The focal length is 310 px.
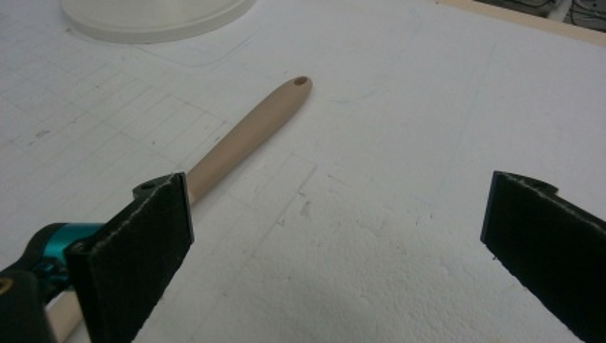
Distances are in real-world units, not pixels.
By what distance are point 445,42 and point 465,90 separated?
70 millimetres

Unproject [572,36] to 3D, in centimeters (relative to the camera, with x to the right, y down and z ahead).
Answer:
(25.5, -12.7, 29.2)

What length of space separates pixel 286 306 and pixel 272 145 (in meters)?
0.11

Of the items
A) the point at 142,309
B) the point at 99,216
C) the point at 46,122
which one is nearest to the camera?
the point at 142,309

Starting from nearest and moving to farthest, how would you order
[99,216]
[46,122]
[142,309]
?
[142,309]
[99,216]
[46,122]

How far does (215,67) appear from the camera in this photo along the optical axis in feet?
0.89

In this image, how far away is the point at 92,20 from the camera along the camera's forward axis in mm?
291

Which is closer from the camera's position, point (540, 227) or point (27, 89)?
point (540, 227)

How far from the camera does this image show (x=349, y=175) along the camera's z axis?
0.658ft

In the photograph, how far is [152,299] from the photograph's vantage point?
70mm

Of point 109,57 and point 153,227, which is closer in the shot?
point 153,227

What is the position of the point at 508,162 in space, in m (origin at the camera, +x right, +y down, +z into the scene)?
(0.136, -0.006, 0.205)

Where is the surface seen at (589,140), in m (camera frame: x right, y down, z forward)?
(0.200, -0.021, 0.215)

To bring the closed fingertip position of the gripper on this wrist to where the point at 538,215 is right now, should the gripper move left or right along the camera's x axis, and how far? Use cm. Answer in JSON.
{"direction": "right", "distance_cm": 4.6}

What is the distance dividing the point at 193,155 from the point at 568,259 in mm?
199

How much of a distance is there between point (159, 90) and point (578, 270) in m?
0.27

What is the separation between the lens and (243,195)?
0.19m

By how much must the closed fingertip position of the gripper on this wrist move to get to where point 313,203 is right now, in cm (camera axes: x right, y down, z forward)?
(-0.2, 1.3, 7.6)

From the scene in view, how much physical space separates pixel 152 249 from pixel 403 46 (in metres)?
0.28

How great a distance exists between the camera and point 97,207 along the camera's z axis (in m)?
0.19

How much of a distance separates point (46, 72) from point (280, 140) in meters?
0.22

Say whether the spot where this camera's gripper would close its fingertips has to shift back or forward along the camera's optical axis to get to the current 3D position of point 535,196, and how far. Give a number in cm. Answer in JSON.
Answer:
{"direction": "back", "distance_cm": 3.9}

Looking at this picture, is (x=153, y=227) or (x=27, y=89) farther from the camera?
(x=27, y=89)

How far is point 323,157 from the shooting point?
21.0 centimetres

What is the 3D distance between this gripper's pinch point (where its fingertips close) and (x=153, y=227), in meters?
0.06

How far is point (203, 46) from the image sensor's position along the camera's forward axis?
28.9 centimetres

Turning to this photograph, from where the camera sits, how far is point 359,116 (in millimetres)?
233
